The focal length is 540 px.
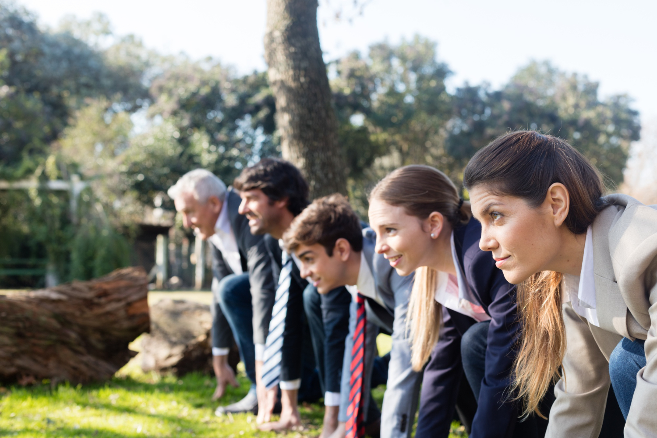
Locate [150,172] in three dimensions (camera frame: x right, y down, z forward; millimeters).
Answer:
(-5372, -1404, 16359)

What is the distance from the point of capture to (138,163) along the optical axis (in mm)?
16281

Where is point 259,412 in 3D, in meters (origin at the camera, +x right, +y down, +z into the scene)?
(-0.44, 1.23, 3.46)

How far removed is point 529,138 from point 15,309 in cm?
403

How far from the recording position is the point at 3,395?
3918 mm

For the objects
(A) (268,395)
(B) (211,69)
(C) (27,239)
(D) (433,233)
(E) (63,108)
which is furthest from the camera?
(E) (63,108)

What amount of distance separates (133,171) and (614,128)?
58.9 feet

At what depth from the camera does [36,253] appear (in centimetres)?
1438

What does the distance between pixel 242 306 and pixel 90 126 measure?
1594cm

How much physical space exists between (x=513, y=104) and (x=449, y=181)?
16.9 metres

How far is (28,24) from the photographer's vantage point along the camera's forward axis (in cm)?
2336

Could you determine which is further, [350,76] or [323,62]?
[350,76]

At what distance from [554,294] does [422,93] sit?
686 inches

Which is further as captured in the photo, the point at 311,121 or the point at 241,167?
the point at 241,167

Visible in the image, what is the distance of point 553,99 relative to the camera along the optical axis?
25172 millimetres

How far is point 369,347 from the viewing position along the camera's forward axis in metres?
3.14

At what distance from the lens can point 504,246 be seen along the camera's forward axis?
1688 millimetres

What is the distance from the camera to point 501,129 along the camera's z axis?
17922 millimetres

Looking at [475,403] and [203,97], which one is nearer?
[475,403]

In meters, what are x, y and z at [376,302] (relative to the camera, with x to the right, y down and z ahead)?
(0.27, 0.48, 3.12)

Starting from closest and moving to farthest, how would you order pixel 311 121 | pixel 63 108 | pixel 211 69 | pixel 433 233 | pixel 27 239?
pixel 433 233
pixel 311 121
pixel 27 239
pixel 211 69
pixel 63 108

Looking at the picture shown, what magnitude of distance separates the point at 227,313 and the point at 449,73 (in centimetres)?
1750

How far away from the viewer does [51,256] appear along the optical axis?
44.3 ft
